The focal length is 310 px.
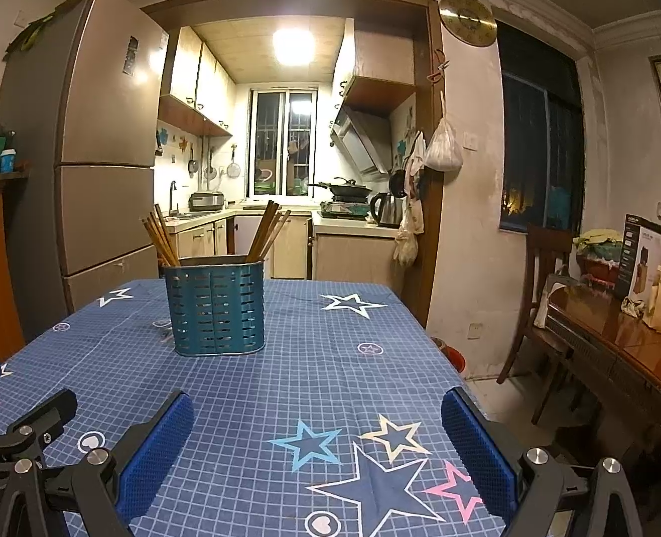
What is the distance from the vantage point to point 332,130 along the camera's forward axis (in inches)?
117.69

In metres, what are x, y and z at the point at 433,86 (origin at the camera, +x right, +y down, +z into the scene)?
(0.504, -0.896, 1.261)

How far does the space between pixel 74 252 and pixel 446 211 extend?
1517mm

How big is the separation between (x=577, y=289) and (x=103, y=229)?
176.6cm

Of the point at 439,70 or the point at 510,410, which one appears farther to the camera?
the point at 510,410

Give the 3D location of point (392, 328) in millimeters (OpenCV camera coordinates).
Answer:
(117, 112, 567)

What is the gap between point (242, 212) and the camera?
9.961 feet

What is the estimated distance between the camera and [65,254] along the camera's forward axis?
0.680 metres

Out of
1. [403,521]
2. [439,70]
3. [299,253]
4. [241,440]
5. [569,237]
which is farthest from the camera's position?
[299,253]

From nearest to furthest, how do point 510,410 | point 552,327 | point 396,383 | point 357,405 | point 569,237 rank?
1. point 357,405
2. point 396,383
3. point 552,327
4. point 510,410
5. point 569,237

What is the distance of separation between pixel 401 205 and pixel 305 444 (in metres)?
1.647

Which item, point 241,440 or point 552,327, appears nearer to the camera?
point 241,440

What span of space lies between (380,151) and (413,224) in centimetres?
94.9

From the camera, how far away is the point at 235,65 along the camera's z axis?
8.327 feet

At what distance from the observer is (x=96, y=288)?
82.5cm

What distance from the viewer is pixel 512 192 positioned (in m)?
1.447

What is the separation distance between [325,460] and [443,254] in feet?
4.368

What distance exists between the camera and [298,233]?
306.0 centimetres

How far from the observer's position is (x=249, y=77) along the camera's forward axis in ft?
9.557

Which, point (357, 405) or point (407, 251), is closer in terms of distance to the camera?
point (357, 405)

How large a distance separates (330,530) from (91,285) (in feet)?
3.357

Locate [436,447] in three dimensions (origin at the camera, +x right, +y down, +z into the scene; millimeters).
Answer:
(112, 181, 267)

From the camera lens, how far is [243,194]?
3.426 m
